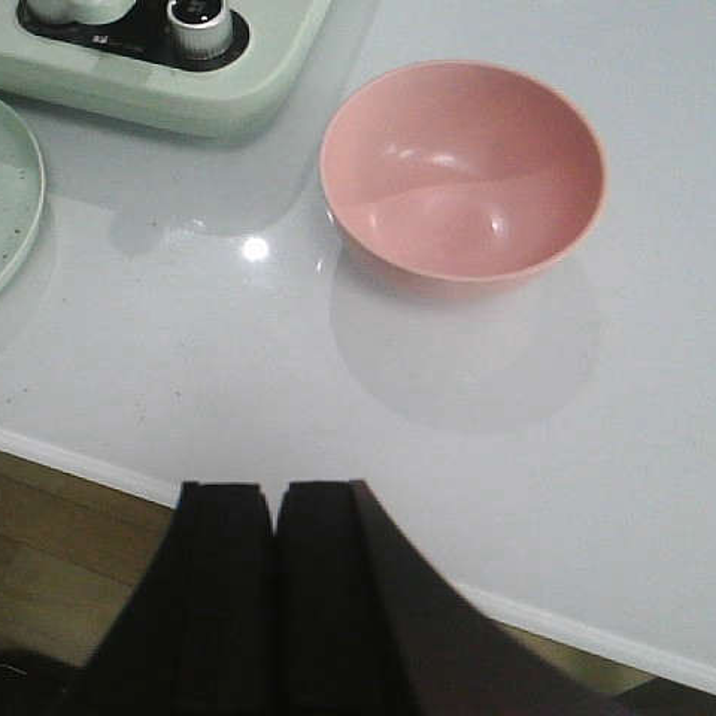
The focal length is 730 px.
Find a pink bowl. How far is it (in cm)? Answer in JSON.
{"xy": [463, 170], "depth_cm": 39.9}
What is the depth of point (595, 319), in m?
0.374
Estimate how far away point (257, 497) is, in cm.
10.5
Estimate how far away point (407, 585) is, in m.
0.083
